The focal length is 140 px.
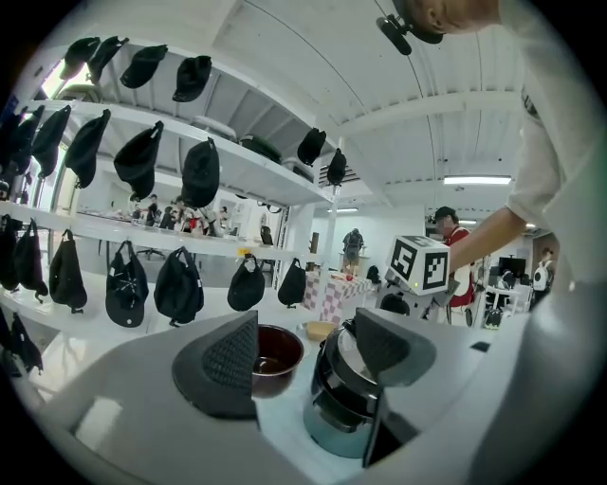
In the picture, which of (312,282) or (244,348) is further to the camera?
(312,282)

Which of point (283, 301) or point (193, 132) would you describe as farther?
point (283, 301)

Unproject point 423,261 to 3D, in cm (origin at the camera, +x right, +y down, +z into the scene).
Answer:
(15.5, 2.8, 15.7)

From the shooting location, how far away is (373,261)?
160.39 inches

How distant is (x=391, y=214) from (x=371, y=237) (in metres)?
0.937

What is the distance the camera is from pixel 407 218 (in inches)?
144.10

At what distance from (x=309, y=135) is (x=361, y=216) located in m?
4.193

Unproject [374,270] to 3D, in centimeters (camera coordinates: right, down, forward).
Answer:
(200.9, 86.6, 392.7)

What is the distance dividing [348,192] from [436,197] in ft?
7.970

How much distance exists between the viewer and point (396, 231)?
3804 mm

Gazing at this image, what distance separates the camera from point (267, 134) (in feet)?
3.085

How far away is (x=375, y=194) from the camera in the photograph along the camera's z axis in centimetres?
332.4

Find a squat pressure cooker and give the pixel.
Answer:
(334,422)

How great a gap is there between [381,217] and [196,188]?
4.661m

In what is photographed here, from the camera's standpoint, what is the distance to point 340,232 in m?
4.867

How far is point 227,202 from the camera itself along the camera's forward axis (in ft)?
16.215

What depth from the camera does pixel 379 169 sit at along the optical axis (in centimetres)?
267.1

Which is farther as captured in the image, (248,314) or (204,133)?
(204,133)
